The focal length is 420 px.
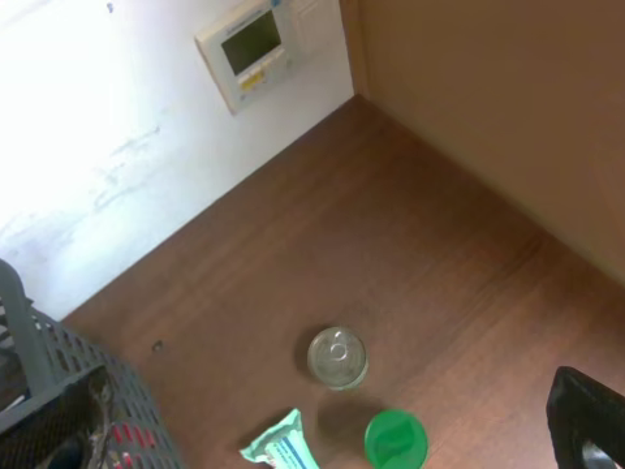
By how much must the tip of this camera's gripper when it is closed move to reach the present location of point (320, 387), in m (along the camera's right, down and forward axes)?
(0.007, 0.164, 0.454)

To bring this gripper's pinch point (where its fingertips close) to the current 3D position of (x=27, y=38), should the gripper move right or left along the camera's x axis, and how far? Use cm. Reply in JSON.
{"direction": "left", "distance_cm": 26.9}

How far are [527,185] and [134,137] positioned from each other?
0.524 m

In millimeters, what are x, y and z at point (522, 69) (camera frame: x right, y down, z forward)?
(233, -182, 453)

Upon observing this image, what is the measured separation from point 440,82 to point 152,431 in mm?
576

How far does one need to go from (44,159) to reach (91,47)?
0.140 m

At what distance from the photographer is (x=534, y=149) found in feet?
1.686

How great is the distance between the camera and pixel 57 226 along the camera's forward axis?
0.560 m

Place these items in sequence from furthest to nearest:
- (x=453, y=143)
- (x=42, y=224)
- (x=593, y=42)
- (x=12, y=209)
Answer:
(x=453, y=143) → (x=42, y=224) → (x=12, y=209) → (x=593, y=42)

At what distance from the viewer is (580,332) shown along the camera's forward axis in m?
0.517

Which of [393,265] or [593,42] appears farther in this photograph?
[393,265]

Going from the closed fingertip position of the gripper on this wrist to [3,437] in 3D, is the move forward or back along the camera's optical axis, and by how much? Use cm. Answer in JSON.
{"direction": "back", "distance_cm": 2.8}

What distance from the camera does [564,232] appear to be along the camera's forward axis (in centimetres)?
56.4

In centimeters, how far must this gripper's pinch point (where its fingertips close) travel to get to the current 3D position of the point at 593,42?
43.0

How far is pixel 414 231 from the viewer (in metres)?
0.627

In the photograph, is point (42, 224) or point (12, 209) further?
point (42, 224)

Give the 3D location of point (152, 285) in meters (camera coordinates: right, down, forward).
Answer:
(-0.246, 0.080, 0.666)

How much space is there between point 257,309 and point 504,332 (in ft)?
1.113

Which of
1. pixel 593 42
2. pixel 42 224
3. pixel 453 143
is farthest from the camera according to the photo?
pixel 453 143

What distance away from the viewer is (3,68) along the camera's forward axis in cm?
40.8

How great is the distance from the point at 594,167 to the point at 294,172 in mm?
435

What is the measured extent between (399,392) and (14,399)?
47.6 centimetres

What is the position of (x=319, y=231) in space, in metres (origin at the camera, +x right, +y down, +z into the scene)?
(0.012, -0.005, 0.657)

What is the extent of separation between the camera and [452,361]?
0.532m

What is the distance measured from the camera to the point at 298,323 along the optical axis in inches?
23.41

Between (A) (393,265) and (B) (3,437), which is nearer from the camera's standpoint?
(B) (3,437)

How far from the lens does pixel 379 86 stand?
70.9cm
